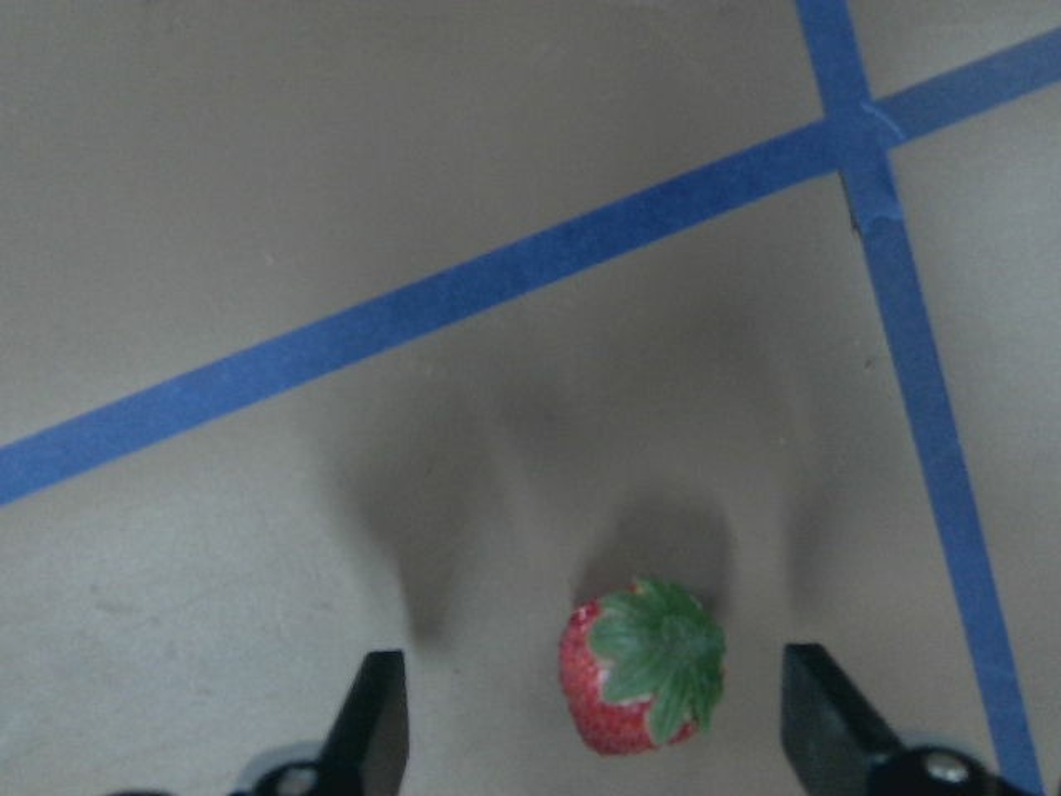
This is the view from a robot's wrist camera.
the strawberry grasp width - 1.2 inches
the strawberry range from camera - 5.5 inches
